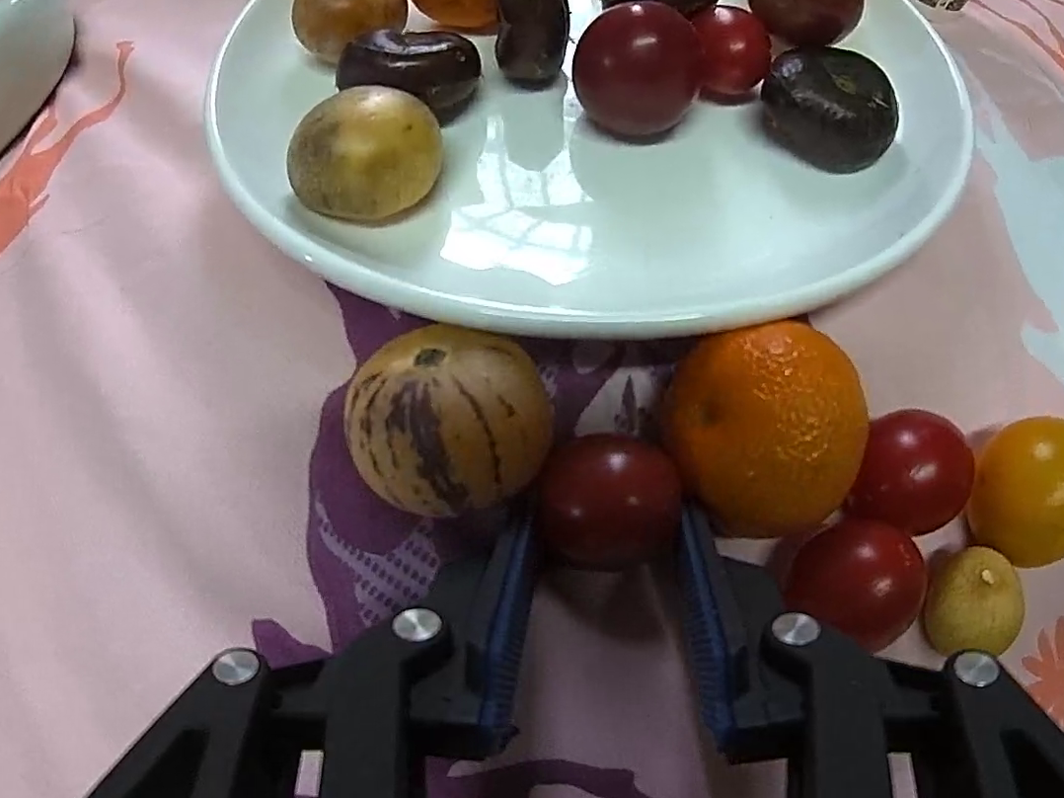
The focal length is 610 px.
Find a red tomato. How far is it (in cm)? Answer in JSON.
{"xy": [609, 502], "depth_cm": 10.9}
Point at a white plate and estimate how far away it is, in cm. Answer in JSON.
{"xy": [604, 284], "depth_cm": 15.0}
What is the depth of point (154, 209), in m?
0.158
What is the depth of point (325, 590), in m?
0.118
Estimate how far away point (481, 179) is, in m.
0.165
